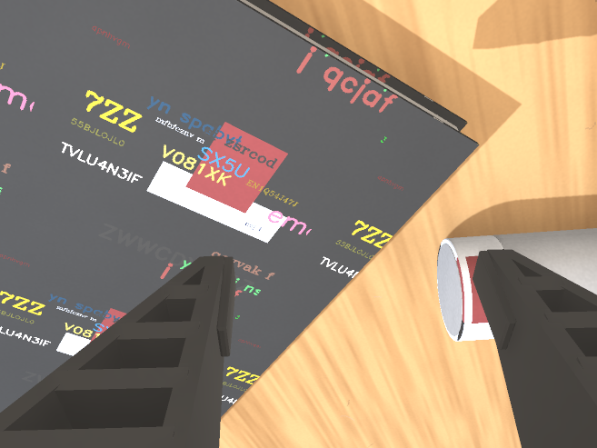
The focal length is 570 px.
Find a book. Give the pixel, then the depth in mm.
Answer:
(173,164), 121 mm

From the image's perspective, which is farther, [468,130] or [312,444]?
[312,444]

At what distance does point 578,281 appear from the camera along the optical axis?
0.435 feet

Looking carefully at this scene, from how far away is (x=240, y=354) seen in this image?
6.45 inches

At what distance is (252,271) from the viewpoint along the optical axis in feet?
0.47

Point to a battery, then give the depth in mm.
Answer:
[552, 250], 136 mm

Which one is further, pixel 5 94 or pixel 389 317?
pixel 389 317

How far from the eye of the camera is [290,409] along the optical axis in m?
0.20

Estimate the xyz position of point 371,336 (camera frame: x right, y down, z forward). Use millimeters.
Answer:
(22, 35, 177)

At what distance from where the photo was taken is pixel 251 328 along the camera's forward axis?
0.16 m

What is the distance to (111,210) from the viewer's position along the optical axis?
5.06 inches

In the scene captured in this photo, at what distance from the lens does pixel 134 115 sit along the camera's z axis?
0.11 meters

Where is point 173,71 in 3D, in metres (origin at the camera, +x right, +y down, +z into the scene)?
(-0.024, -0.029, 0.108)

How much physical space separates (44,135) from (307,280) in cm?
6.9

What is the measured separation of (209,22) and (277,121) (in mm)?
24

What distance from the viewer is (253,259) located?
0.459 feet

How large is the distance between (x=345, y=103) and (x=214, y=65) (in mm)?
27

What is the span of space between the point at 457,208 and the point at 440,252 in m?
0.01
